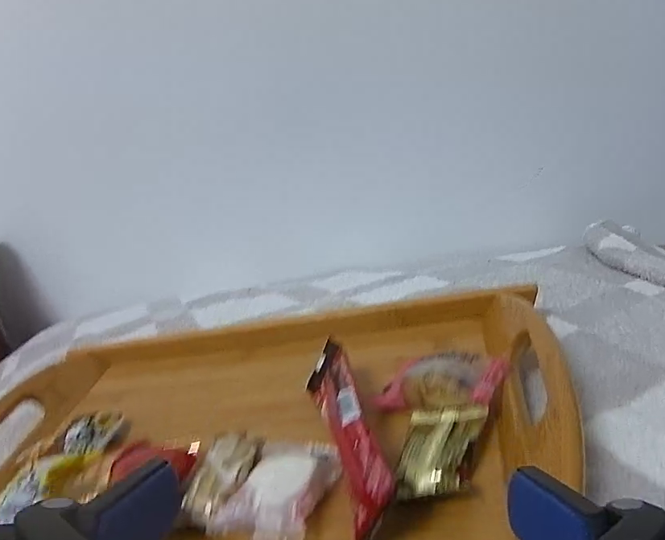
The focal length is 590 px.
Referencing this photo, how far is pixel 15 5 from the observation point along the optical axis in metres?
0.626

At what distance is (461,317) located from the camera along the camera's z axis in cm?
41.0

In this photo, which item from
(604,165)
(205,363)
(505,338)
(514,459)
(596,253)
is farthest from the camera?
(604,165)

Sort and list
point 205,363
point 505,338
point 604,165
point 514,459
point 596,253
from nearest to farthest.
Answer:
point 514,459
point 505,338
point 205,363
point 596,253
point 604,165

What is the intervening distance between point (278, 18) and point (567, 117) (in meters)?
0.315

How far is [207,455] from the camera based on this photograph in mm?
293

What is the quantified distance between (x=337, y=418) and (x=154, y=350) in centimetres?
22.5

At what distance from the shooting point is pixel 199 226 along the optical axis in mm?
691

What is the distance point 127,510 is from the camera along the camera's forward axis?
104 millimetres

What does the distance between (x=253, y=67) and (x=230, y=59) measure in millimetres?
27

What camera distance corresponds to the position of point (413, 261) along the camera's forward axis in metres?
0.657

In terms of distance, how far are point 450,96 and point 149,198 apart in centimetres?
36.1

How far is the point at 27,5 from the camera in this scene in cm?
62.4

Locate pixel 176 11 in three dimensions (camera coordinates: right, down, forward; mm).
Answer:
(-170, -286, 605)

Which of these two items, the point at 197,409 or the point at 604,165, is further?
the point at 604,165

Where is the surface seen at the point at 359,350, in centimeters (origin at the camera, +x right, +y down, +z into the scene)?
(1.8, 5.4, 40.1)

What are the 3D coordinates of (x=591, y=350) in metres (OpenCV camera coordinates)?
(0.165, 0.049, 0.356)

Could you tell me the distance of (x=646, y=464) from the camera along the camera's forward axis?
24.4 centimetres

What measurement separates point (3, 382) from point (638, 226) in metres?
0.693

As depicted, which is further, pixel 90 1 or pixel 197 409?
pixel 90 1

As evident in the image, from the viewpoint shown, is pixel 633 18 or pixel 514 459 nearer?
pixel 514 459

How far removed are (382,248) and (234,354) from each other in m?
0.271

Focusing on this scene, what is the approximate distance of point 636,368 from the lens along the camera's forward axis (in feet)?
1.064
